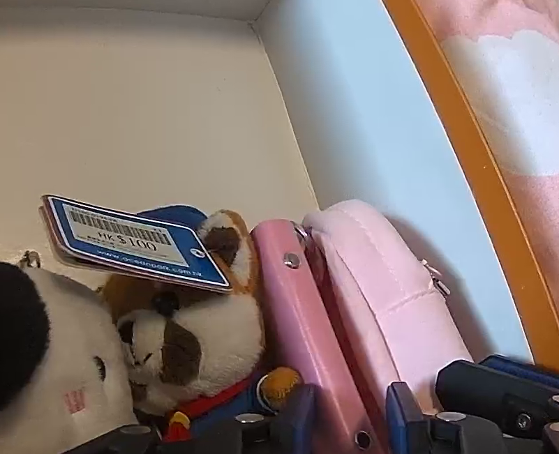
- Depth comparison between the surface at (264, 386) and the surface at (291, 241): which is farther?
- The surface at (291, 241)
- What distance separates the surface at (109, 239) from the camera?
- 0.138 m
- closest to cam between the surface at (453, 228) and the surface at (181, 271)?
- The surface at (181, 271)
